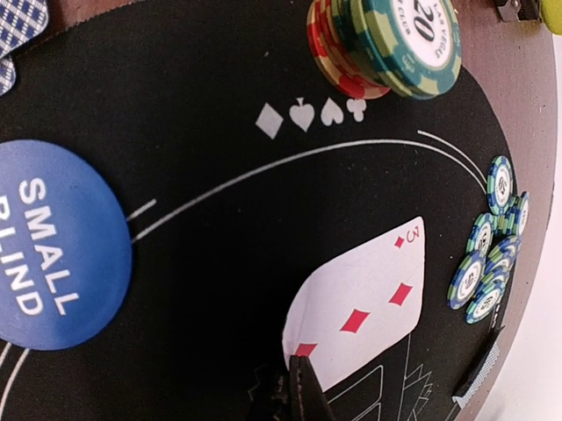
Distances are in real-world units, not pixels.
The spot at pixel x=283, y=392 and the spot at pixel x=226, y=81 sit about 8.3 centimetres from each other.
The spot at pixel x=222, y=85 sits 6.7 centimetres from the camera.
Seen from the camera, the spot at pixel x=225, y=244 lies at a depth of 7.5 centimetres.
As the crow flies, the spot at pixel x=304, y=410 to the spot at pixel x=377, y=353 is 7.5 centimetres.
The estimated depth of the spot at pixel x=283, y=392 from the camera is 7.2 centimetres.
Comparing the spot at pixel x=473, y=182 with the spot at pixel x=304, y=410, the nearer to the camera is the spot at pixel x=304, y=410.
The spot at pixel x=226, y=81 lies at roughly 6.8 centimetres from the camera.
